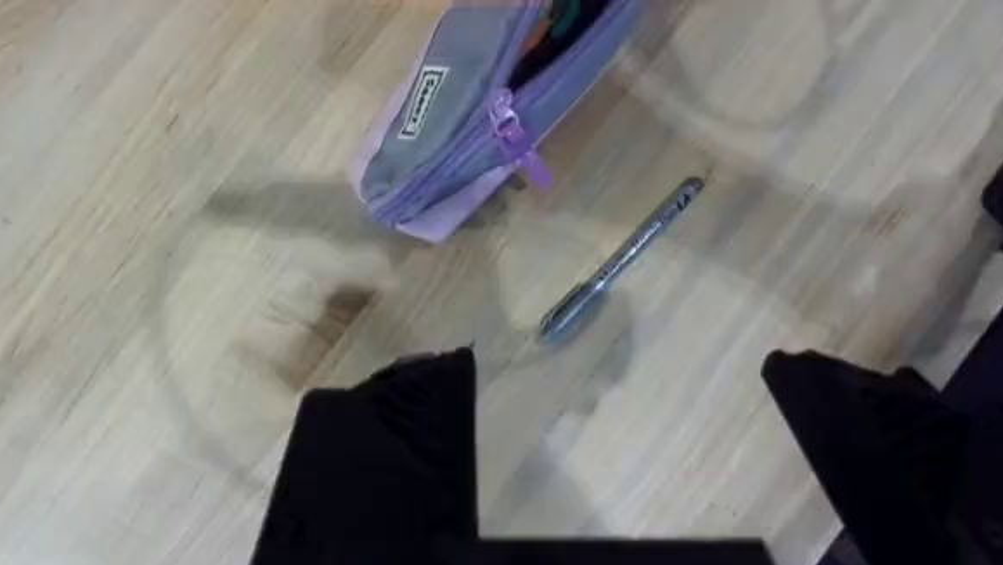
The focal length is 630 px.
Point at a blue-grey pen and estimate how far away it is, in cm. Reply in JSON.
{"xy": [577, 305], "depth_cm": 39.1}
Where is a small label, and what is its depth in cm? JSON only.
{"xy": [432, 78], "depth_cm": 31.6}
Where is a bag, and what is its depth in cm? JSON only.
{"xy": [515, 54], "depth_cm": 28.3}
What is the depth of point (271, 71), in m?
0.358
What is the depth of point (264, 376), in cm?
37.0
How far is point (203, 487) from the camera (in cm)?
36.8
